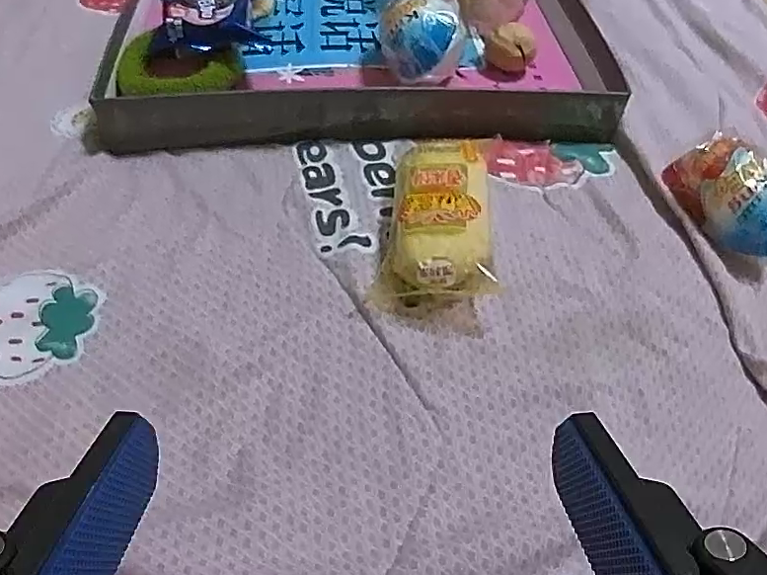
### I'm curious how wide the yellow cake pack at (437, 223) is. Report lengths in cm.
4.1

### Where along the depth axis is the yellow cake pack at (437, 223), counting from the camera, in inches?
9.7

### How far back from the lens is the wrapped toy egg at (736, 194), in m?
0.255

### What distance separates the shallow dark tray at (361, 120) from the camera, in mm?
320

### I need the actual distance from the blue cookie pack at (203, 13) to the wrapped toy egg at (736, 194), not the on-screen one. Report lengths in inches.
11.9

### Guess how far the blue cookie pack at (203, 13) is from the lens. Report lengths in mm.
322

